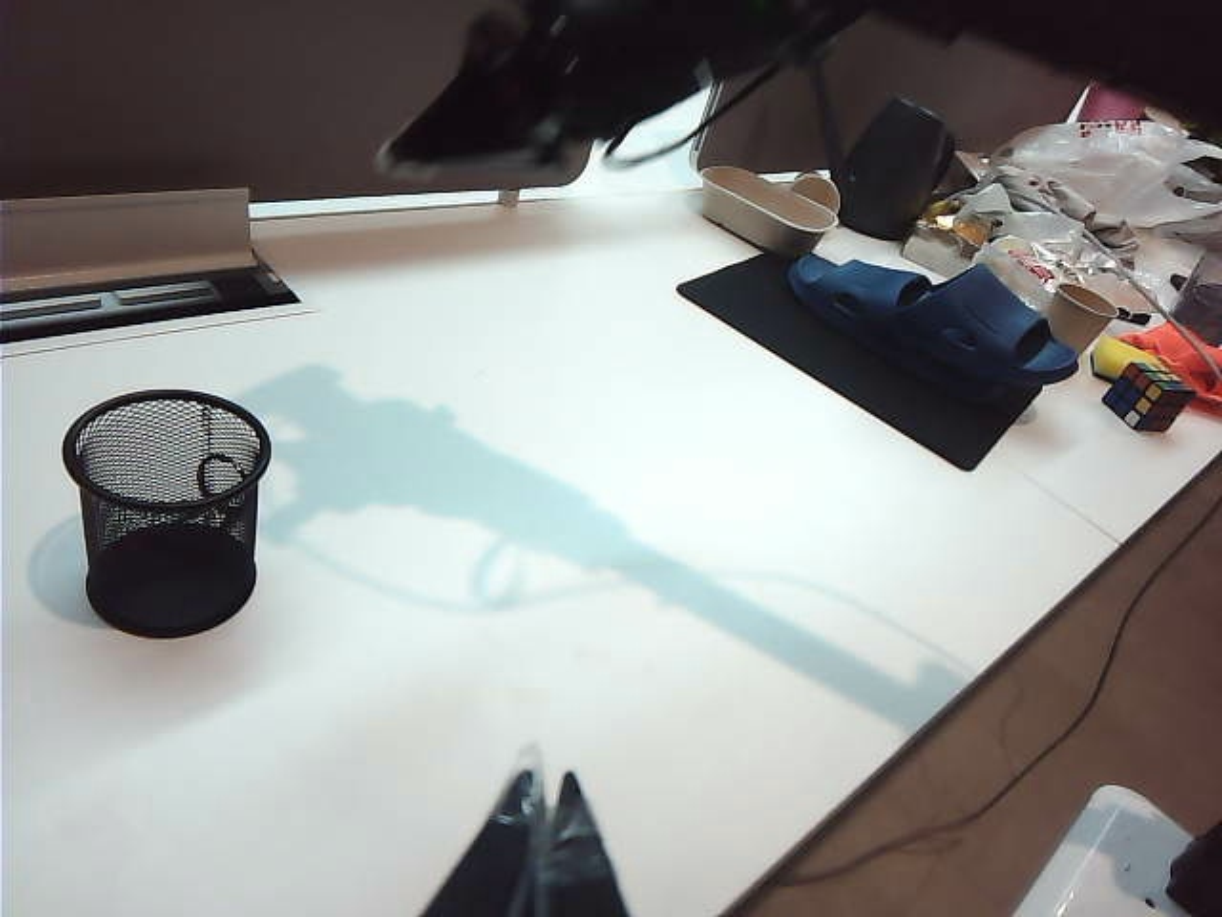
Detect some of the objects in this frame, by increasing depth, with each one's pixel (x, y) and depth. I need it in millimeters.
black mesh pen holder: [167, 480]; 473 mm
blue slipper: [970, 325]; 891 mm
paper cup: [1075, 314]; 975 mm
black mat: [755, 297]; 1000 mm
rubik's cube: [1146, 396]; 1007 mm
beige plastic container: [783, 220]; 1087 mm
yellow object: [1110, 356]; 1109 mm
clear plastic bag: [1032, 274]; 1113 mm
orange cloth: [1165, 342]; 1169 mm
black speaker: [890, 174]; 1278 mm
clear plastic bag: [1137, 172]; 1571 mm

